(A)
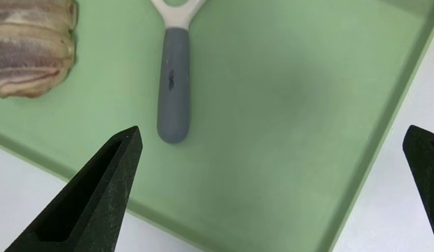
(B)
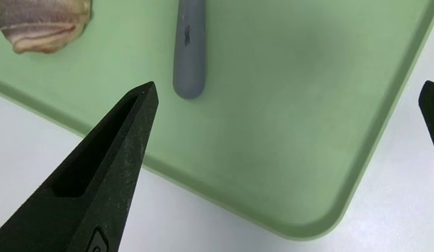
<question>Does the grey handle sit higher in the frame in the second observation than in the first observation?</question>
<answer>Yes</answer>
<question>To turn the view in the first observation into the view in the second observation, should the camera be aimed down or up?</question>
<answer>Down</answer>
